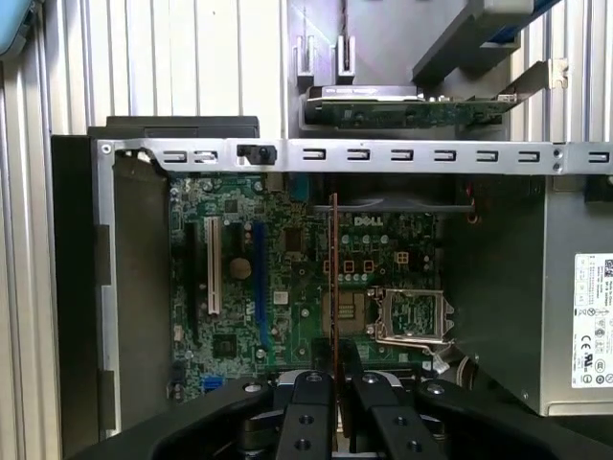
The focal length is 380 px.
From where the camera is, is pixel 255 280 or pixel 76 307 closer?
pixel 76 307

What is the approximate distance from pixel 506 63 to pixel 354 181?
0.257 metres

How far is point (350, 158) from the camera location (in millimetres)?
190

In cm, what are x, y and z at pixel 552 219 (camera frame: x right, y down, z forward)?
(13.8, -0.8, 21.1)

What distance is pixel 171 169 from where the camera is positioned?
187mm

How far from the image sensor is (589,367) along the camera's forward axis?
216mm

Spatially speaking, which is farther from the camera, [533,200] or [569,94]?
[569,94]

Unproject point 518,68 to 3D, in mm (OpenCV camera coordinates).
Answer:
(202, -158, 358)

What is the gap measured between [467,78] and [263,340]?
311mm

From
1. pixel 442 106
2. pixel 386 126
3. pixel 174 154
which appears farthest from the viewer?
pixel 386 126

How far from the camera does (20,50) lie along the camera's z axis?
33.4cm

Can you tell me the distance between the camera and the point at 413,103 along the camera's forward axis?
0.916 feet

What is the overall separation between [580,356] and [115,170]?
27.8 cm

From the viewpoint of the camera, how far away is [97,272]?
0.191 metres

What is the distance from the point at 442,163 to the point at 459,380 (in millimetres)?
258

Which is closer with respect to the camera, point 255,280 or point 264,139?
point 264,139

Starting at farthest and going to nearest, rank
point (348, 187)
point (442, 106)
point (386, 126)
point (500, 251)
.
point (386, 126) > point (442, 106) > point (500, 251) > point (348, 187)

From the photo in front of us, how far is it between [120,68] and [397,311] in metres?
0.343

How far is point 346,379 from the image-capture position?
4.95 inches

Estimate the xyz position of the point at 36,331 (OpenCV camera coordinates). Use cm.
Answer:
(-25.7, 9.2, 35.6)

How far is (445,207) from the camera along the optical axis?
20.8 cm

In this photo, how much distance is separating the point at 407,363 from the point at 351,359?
24.3cm

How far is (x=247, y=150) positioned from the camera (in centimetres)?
18.8
